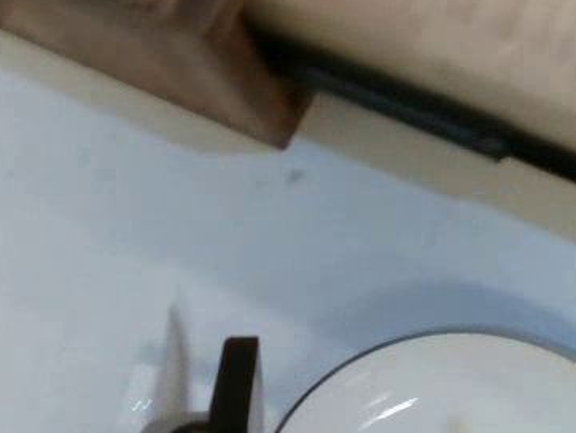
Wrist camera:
Give me the range from the camera to point (179, 40). Use metres. Round it. Tell me briefly.
=> Roughly 0.35 m from the viewpoint.
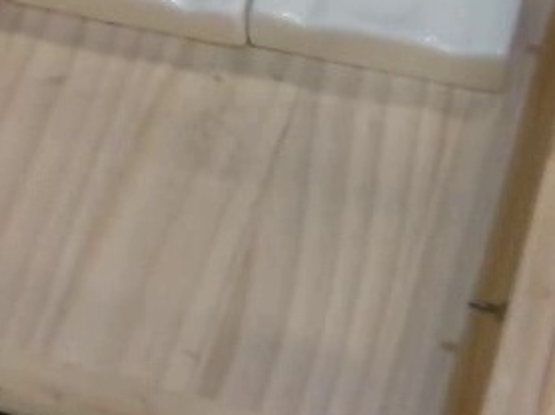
Give me the range from the camera to point (176, 324). Use metres. Round it. Tell me briefly.
=> Roughly 0.46 m from the viewpoint.
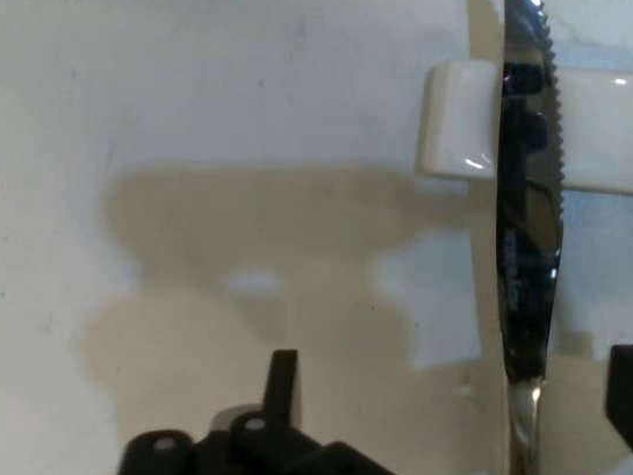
Give me the range from the camera to point (597, 181). Use metres. Round it. Tell me briefly.
=> Roughly 0.20 m from the viewpoint.
